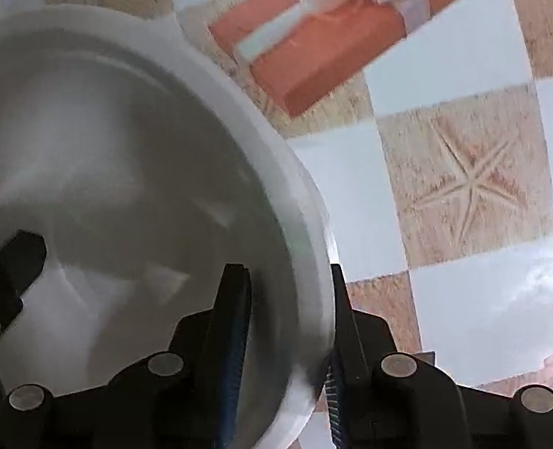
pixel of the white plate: (100, 188)
